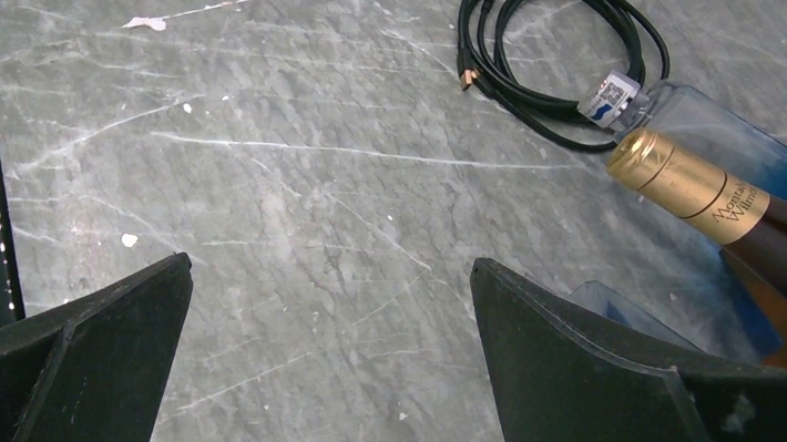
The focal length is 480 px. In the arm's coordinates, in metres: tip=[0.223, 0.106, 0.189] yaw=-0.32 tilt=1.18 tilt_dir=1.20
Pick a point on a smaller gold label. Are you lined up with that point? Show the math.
Smaller gold label: at (731, 216)
Going straight down, the gripper lands at: (312, 319)
Gap right in the image ≈ 0.185 m
Gap up in the image ≈ 0.035 m
Image right, in the arm's axes = (cos(yaw), sin(yaw)) = (cos(-0.32), sin(-0.32)) = (0.949, -0.315)
Image up, in the arm's axes = (-sin(yaw), cos(yaw)) = (0.315, 0.949)
Move = gap right · image right + gap up · image up = 0.185 · (0.949, -0.315) + 0.035 · (0.315, 0.949) = (0.187, -0.025) m
Goal = tip + move = (0.223, 0.106) + (0.187, -0.025) = (0.410, 0.081) m
Length of the move = √(0.187² + (-0.025)²) = 0.189 m
Lined up (within 0.02 m)? 0.189 ≥ 0.02, so no
